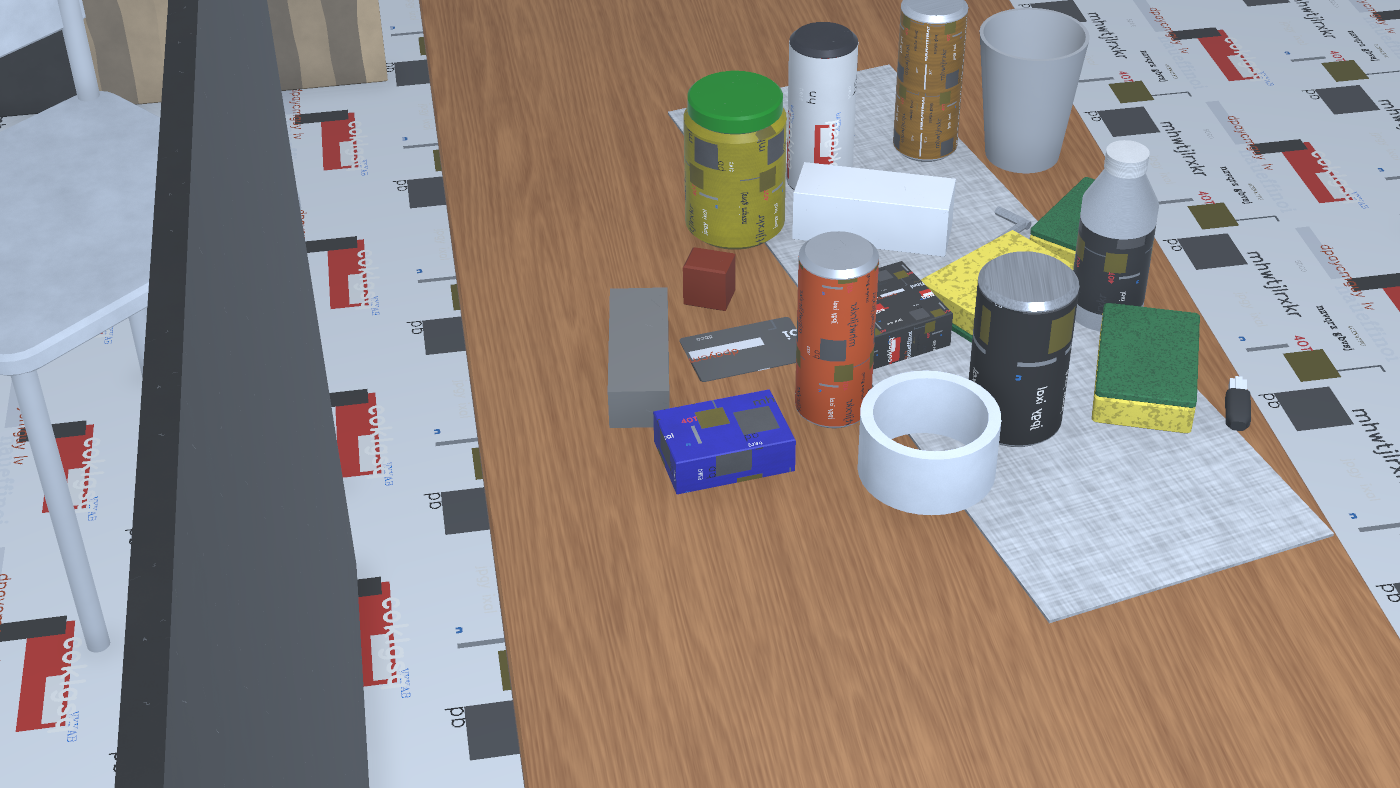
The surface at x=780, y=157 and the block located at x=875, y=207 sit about 0.3 feet from each other.
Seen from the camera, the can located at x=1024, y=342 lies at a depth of 4.4 feet.
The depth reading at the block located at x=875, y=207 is 5.1 feet.
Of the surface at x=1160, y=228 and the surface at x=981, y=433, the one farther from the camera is the surface at x=1160, y=228.
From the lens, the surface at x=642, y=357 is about 4.7 feet away.
